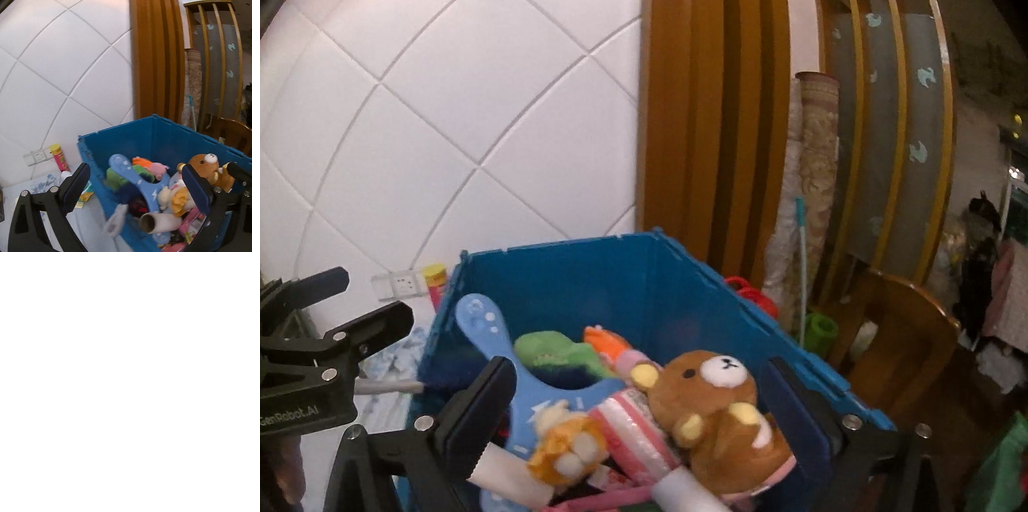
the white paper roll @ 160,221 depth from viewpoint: 15.9 cm
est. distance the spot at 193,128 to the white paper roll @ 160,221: 118.9 cm
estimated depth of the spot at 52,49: 45.9 cm
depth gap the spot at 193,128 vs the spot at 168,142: 59.2 cm
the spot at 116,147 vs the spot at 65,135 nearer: the spot at 116,147
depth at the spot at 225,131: 83.6 cm
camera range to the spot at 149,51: 66.2 cm
